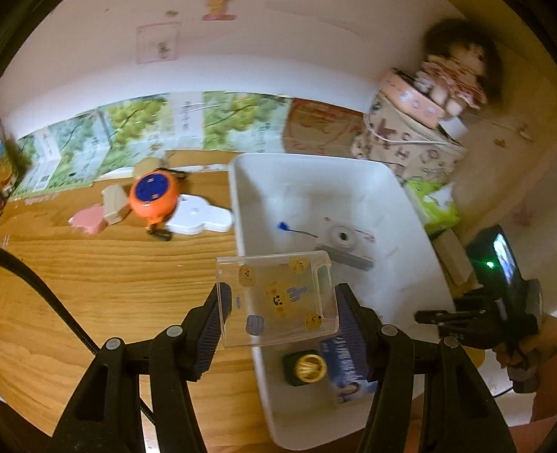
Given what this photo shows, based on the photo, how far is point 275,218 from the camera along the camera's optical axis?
324 millimetres

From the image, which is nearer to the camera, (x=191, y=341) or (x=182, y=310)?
(x=191, y=341)

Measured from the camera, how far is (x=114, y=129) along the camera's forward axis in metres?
0.32

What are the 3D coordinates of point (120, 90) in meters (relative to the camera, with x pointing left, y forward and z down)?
(0.278, 0.260, -0.242)

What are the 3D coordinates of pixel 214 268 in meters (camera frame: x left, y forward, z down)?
(0.081, 0.268, 0.053)

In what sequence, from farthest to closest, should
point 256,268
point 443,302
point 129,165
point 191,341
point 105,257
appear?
1. point 129,165
2. point 105,257
3. point 443,302
4. point 256,268
5. point 191,341

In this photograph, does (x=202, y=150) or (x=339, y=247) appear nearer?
(x=339, y=247)

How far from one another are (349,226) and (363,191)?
81 mm

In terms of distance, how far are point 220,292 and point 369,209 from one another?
0.33 m

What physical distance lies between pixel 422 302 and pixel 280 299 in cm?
25.2

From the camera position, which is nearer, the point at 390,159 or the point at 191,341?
the point at 191,341

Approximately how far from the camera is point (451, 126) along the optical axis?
29.5cm

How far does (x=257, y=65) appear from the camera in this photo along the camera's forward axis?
293mm

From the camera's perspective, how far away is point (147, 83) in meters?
0.27

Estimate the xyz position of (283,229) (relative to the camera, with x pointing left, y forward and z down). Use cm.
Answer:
(-0.8, 31.6, 0.5)

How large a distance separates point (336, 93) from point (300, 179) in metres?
0.20

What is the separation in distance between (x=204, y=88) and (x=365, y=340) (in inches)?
15.83

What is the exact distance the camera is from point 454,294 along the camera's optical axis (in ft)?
1.03

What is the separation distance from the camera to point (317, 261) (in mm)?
116

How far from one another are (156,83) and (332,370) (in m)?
0.48

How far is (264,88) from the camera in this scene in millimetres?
332

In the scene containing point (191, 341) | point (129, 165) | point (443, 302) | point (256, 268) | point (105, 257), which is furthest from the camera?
point (129, 165)

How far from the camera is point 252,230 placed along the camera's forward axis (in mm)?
308
